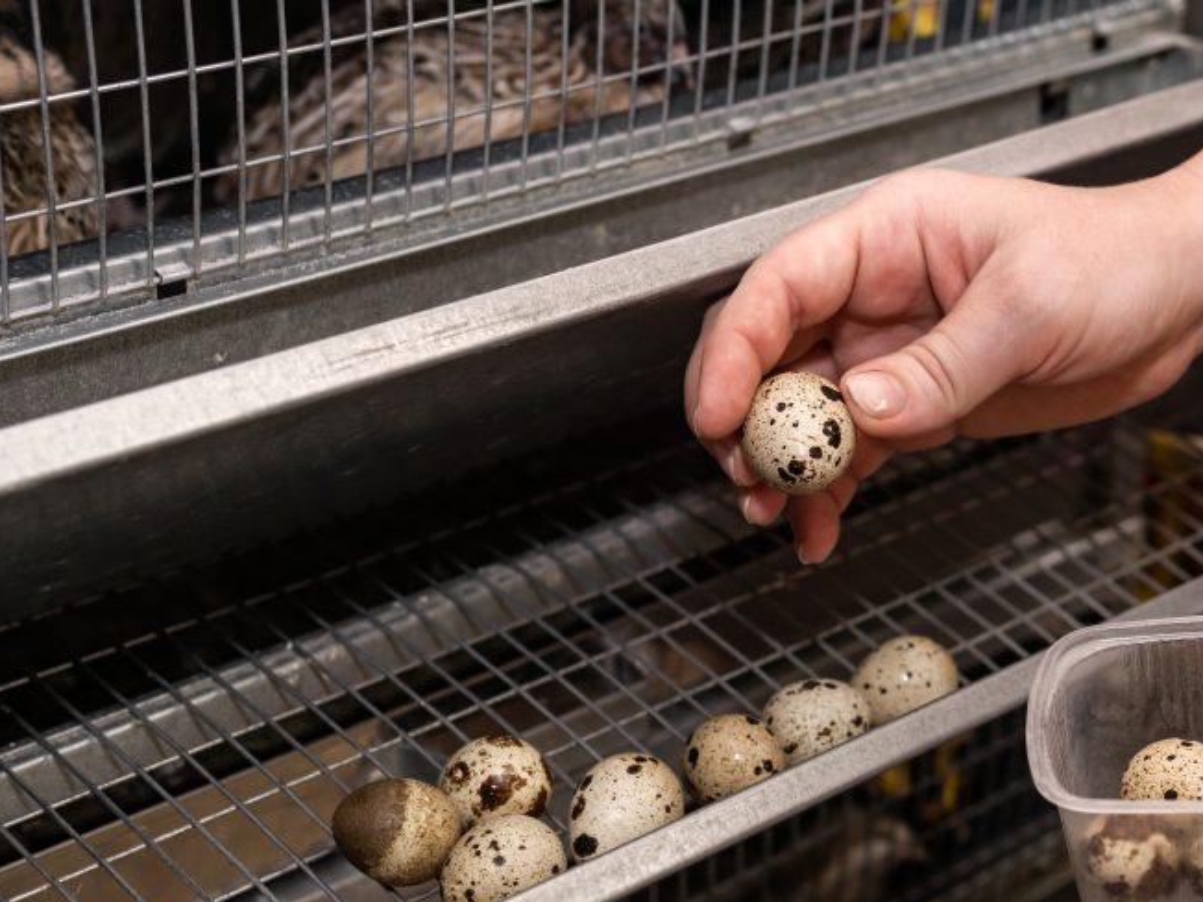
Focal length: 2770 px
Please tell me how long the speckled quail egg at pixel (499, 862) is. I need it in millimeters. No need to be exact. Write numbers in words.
Thirty-two millimetres.
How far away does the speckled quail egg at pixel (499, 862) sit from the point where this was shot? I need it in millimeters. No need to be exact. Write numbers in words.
Six hundred eighty-eight millimetres.
